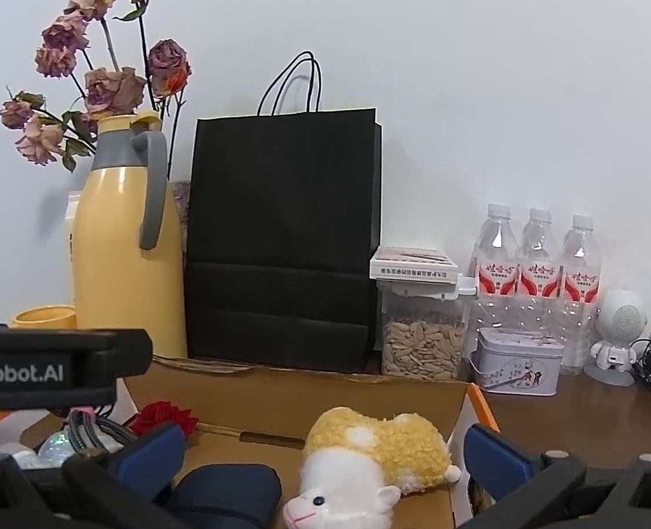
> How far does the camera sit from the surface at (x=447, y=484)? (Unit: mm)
Its depth is about 282mm.
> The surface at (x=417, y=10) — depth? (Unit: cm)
The camera is 56.9cm from the surface at (x=417, y=10).
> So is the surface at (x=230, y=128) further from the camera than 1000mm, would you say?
no
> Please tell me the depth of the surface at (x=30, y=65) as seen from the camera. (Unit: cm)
Close to 73.6cm.
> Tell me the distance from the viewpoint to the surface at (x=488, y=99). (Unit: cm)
The surface at (x=488, y=99) sits about 56.4cm away.
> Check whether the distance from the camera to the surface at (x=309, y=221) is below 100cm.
yes
